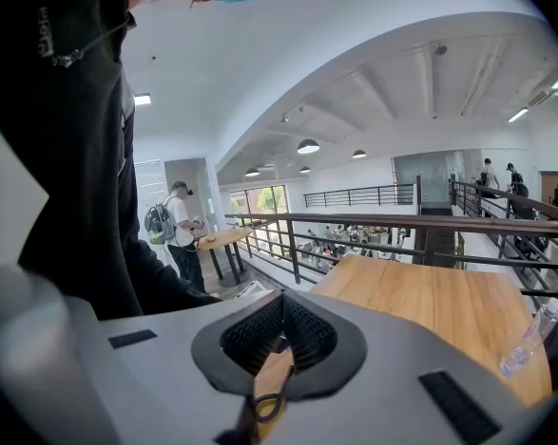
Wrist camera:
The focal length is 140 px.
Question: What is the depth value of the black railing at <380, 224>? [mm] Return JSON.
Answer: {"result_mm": 803}

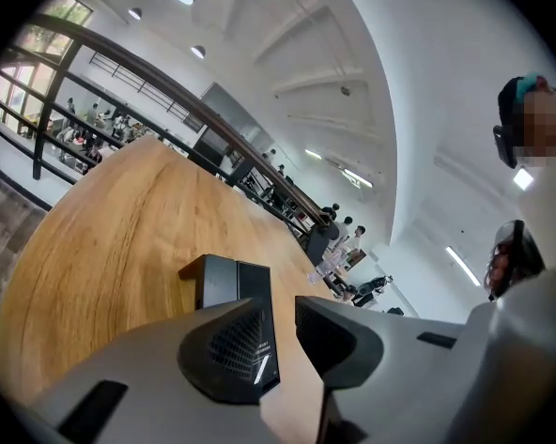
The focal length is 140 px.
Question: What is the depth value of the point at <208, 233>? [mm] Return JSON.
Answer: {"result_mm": 326}

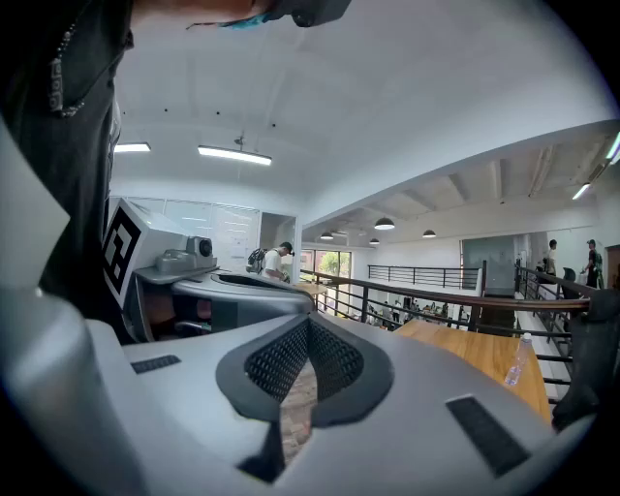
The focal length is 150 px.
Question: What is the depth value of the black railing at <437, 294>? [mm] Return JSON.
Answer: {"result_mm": 1047}

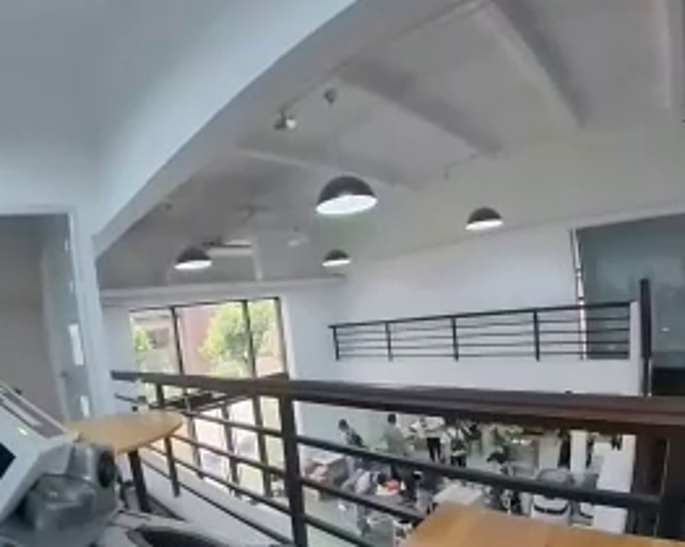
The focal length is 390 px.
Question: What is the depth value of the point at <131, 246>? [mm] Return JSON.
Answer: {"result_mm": 5296}

